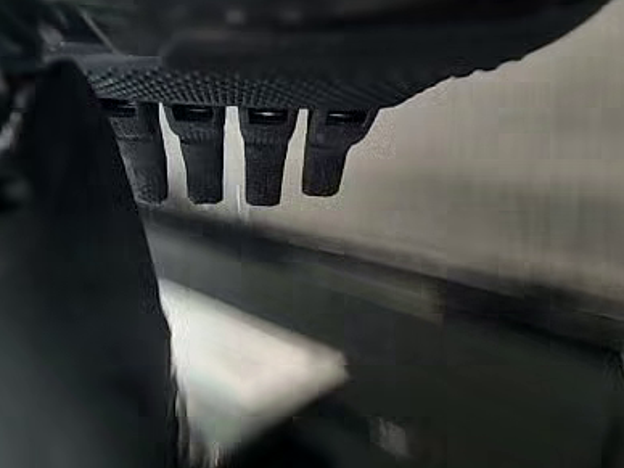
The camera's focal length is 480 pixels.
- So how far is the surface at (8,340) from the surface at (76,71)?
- 3.4 cm
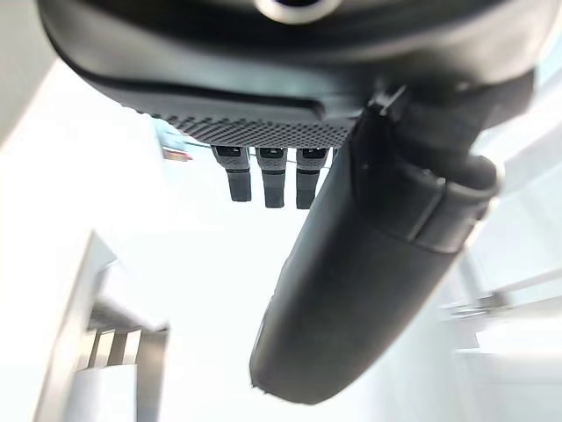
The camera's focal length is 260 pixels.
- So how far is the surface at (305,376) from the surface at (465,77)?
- 7.9 cm
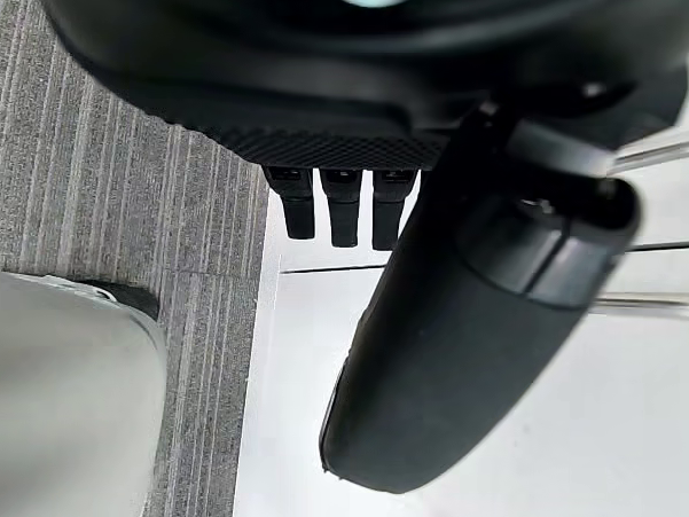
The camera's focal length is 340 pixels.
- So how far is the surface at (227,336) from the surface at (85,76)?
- 46.0 cm
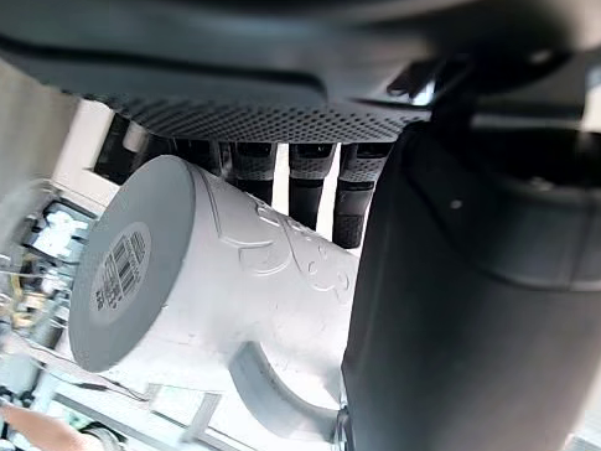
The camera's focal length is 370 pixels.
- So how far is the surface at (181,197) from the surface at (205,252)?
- 1.7 cm
